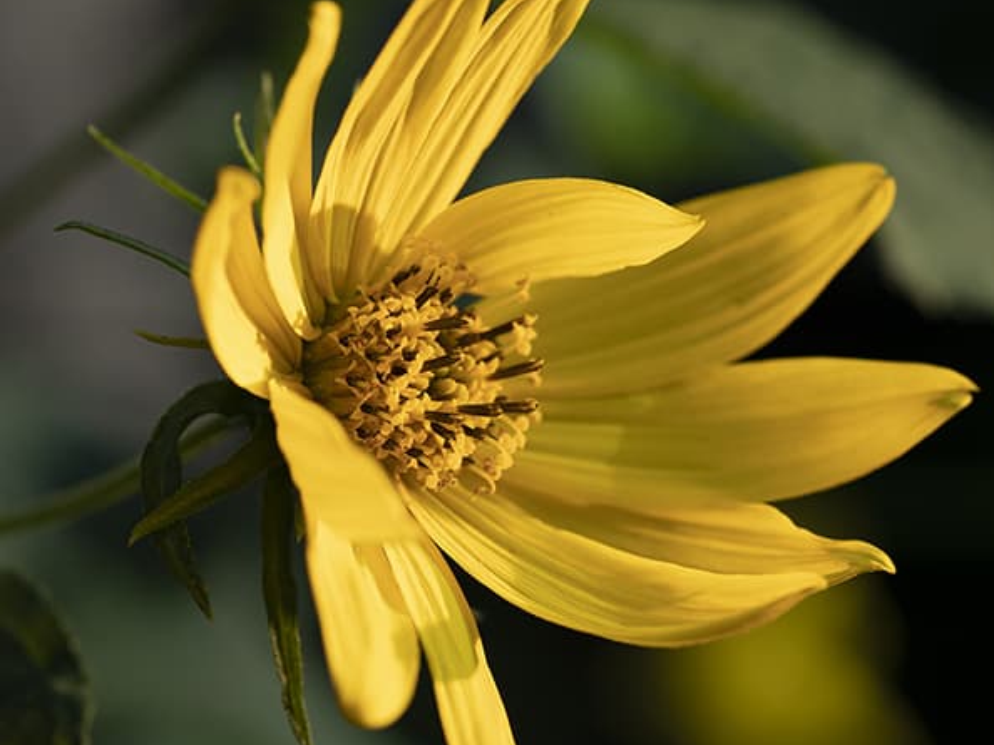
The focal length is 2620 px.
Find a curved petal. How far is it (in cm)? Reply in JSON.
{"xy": [738, 431], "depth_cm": 16.7}
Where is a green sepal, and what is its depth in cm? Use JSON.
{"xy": [285, 603], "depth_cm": 14.5}
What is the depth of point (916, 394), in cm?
16.2
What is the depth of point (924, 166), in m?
0.21
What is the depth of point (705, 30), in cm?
20.7
